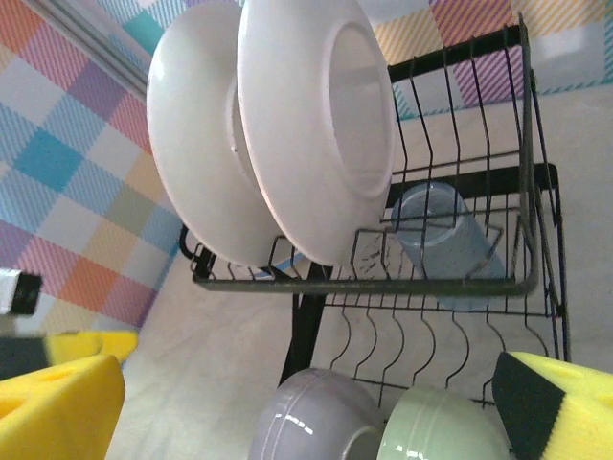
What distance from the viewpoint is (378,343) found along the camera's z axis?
0.451 meters

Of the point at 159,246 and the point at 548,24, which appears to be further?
the point at 159,246

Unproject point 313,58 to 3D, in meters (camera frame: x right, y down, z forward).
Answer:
(0.006, -0.089, 0.195)

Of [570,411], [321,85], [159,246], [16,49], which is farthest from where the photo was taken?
[159,246]

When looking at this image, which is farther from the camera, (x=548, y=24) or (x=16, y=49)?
(x=16, y=49)

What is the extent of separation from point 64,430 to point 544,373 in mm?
97

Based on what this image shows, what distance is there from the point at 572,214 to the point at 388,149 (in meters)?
0.281

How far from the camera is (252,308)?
0.629 m

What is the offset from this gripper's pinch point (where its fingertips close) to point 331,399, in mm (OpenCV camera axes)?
(25, 113, 238)

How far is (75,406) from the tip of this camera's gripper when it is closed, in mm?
51

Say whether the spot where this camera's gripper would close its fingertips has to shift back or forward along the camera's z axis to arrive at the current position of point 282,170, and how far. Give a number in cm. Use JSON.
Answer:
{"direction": "forward", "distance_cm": 9.6}

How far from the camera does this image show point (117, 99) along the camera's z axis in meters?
0.784

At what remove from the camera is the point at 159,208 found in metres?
0.864

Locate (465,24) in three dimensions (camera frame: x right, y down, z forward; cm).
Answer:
(21.3, -26.9, 48.5)

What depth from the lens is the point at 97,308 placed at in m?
0.759

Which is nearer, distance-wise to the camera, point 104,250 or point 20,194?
point 20,194

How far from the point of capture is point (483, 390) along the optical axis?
14.26 inches

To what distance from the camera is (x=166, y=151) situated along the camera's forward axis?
21.8 cm

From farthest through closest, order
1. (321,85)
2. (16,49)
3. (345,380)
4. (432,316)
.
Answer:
(16,49), (432,316), (345,380), (321,85)

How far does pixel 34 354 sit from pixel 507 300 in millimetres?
432

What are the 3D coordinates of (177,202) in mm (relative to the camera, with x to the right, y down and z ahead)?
(-75, -17, 227)

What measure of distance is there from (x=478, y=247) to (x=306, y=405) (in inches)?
8.45

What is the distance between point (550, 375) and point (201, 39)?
0.808ft

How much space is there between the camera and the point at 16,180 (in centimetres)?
65.1

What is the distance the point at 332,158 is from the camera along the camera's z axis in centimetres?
20.9

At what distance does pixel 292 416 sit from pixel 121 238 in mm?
624

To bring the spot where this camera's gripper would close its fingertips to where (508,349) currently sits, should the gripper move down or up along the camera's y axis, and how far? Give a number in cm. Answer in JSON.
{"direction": "down", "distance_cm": 8.3}
